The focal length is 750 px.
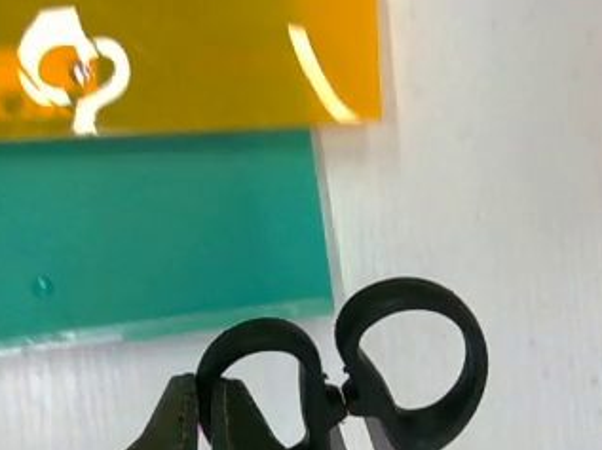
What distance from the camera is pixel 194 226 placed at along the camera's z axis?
0.965 ft

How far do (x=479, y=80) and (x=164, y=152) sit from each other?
130 mm

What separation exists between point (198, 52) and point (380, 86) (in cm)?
7.1

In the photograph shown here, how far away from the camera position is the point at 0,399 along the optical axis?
0.299 m

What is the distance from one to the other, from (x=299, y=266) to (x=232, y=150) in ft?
0.173

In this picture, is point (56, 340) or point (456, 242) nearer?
point (56, 340)

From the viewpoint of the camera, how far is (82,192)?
0.292m

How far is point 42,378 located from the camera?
300 millimetres

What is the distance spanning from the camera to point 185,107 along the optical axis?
290 mm

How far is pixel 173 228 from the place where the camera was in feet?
0.963

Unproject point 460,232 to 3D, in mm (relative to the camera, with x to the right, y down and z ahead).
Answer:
(64, 4, 313)

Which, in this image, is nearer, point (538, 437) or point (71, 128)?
point (71, 128)

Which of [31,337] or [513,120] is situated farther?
[513,120]

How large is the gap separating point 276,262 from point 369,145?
2.43 inches

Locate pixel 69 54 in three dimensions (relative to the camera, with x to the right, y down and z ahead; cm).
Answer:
(-9.0, -6.7, 28.7)

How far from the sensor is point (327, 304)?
29.7 cm

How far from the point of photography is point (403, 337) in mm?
307

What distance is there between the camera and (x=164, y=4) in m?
0.294

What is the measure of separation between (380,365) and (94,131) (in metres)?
0.148

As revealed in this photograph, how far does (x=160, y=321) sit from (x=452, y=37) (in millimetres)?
164

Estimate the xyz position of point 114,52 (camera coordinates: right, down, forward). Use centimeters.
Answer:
(-7.3, -6.7, 29.0)
